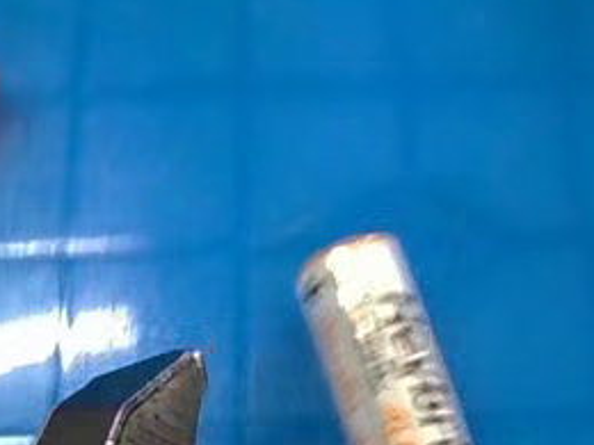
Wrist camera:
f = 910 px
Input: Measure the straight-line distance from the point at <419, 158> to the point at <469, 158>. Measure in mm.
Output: 8
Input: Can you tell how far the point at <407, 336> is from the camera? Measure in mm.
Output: 118
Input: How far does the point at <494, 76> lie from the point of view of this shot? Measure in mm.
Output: 151
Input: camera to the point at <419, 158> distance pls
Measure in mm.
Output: 145
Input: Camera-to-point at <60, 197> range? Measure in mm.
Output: 142
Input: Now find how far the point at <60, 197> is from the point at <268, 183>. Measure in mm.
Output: 32
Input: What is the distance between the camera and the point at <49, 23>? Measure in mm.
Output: 155
